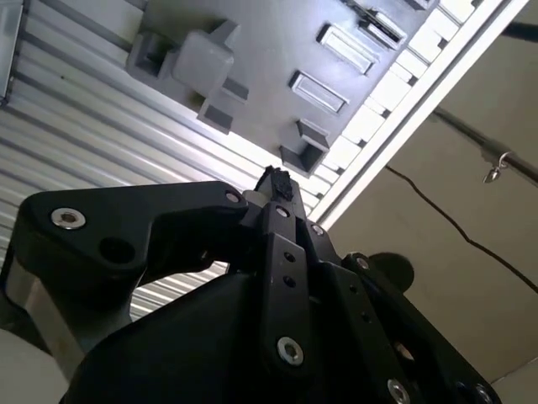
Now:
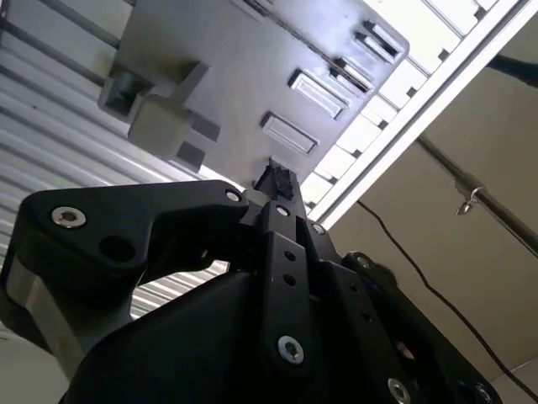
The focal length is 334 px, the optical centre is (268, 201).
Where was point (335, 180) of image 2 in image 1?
[364, 143]
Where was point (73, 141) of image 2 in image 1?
[100, 112]
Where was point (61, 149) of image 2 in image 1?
[88, 120]
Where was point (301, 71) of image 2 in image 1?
[330, 26]
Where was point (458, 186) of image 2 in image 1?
[485, 154]
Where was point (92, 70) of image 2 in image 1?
[120, 34]
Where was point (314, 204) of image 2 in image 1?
[342, 170]
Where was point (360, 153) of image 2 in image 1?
[389, 113]
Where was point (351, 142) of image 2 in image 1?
[380, 101]
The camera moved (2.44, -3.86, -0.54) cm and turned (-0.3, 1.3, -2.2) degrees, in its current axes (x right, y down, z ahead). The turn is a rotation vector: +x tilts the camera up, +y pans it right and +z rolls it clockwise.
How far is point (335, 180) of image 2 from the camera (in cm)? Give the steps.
Match in image 1: (364, 143)
Lens distortion: small
Corrected for the turn = (364, 143) rotated by (0.3, -1.3, 2.2) degrees = (358, 145)
Parallax in y = 145 − 180 = -35 px
Pixels from centre = 145 − 201 = -56 px
Depth = (focal length × move down − pixels from centre × move ahead) ÷ parallax = (334 × (-3.86) − (-56) × (-0.54)) ÷ (-35) = (-1289.24 − 30.24) ÷ (-35) = -1319.48 ÷ (-35) = 37.7 cm
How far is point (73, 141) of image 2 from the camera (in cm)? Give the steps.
Match in image 1: (100, 112)
Lens distortion: small
Corrected for the turn = (100, 112) rotated by (0.3, -1.3, 2.2) degrees = (94, 102)
Parallax in y = 102 − 141 = -39 px
Pixels from centre = 102 − 201 = -99 px
Depth = (focal length × move down − pixels from centre × move ahead) ÷ parallax = (334 × (-3.86) − (-99) × (-0.54)) ÷ (-39) = (-1289.24 − 53.46) ÷ (-39) = -1342.7 ÷ (-39) = 34.4 cm
